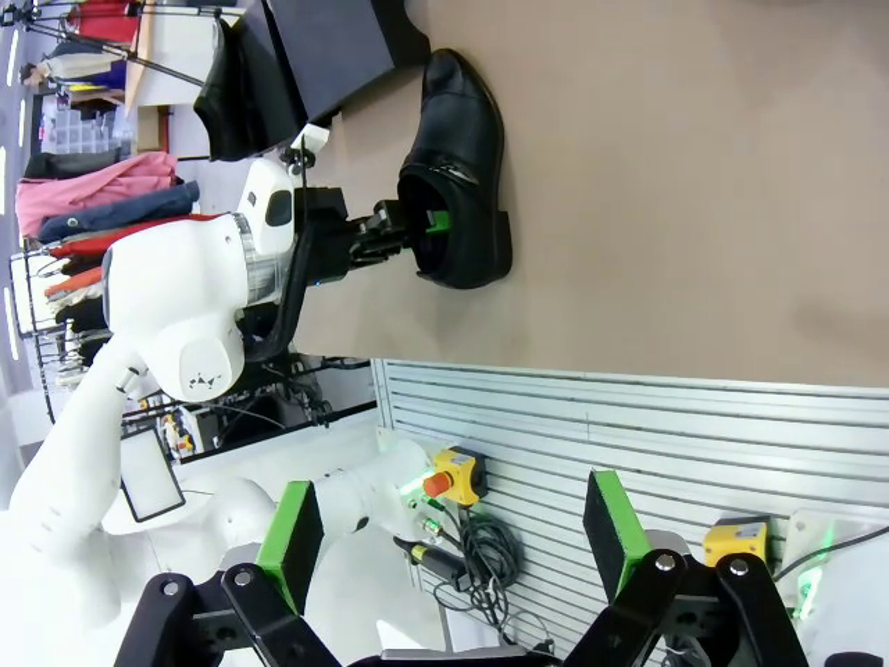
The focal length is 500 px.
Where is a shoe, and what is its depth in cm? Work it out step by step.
Pixel: (449, 179)
Edges: (400, 173), (500, 166)
Size in the image = √((500 − 400)² + (173 − 166)²) = 100 px
Physical size ≈ 10.2 cm
Distance = focal length × physical size ÷ size in the image = 500 × 10.2 ÷ 100 = 51.0 cm
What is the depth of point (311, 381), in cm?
305.0
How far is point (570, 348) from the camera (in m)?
0.498
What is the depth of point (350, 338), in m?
0.822
